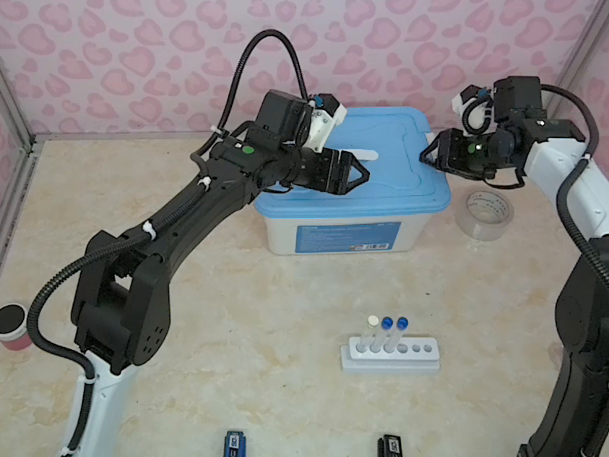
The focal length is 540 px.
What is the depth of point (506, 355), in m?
0.90
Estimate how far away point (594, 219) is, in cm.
56.1
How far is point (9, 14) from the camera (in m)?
1.03
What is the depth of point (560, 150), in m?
0.66
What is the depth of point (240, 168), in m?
0.68
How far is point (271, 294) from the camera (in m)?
0.98
